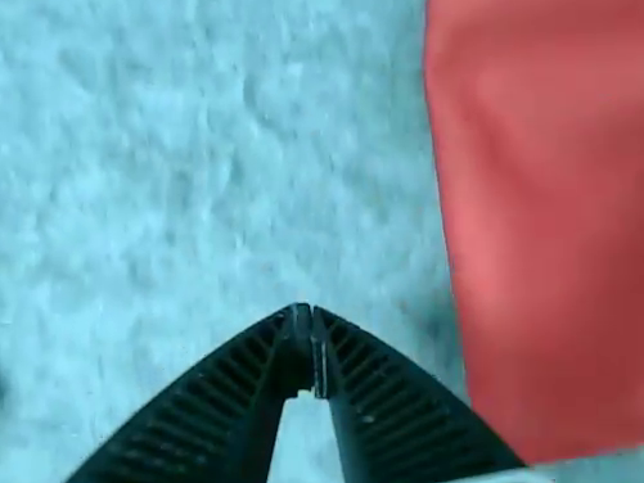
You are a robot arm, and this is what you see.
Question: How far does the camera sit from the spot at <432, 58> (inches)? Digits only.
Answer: 6.6

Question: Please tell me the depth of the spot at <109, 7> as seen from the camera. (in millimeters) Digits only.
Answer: 163

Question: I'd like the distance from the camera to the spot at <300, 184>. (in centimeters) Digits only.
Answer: 18.2

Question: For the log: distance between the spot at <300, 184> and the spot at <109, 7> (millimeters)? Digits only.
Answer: 73

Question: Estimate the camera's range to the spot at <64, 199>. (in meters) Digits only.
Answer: 0.186

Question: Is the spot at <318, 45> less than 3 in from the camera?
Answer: no

